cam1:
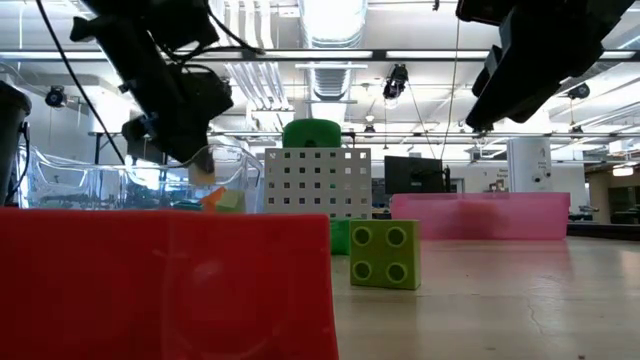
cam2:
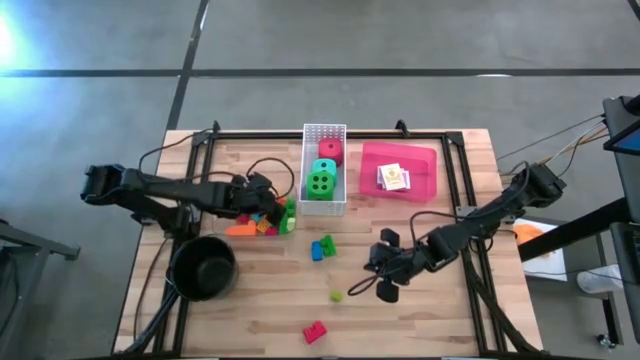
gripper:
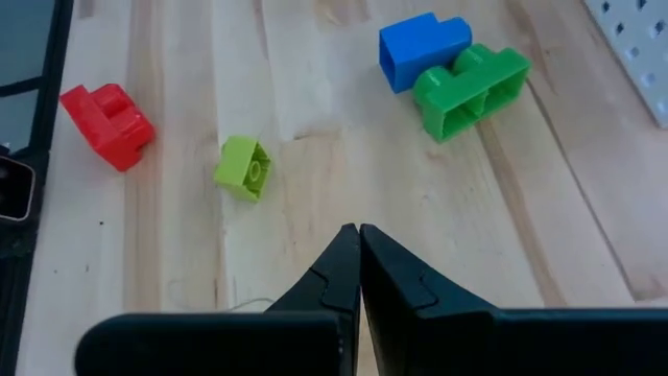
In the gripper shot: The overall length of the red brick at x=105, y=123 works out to 6.8 cm.
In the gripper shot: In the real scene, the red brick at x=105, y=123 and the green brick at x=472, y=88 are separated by 24.1 cm, point to point.
